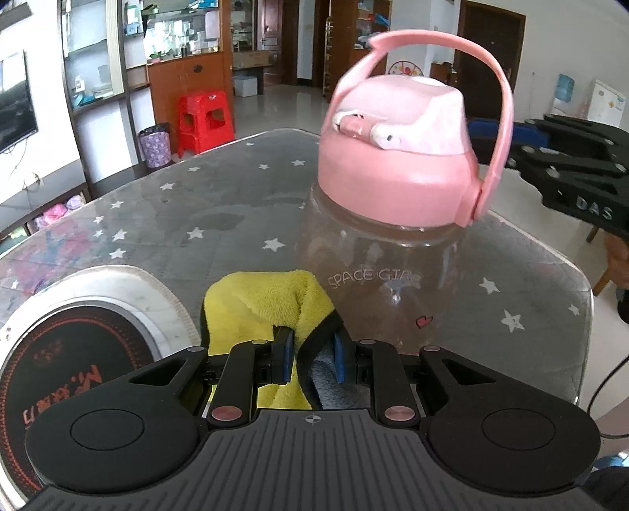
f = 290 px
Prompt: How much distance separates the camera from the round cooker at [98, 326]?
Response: Estimated at 239 mm.

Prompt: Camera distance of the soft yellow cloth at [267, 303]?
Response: Depth: 138 mm.

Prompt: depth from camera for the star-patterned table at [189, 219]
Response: About 370 mm from the camera.

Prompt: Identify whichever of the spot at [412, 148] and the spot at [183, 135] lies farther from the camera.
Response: The spot at [183, 135].

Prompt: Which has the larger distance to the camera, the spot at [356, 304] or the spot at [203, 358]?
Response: The spot at [356, 304] is further away.

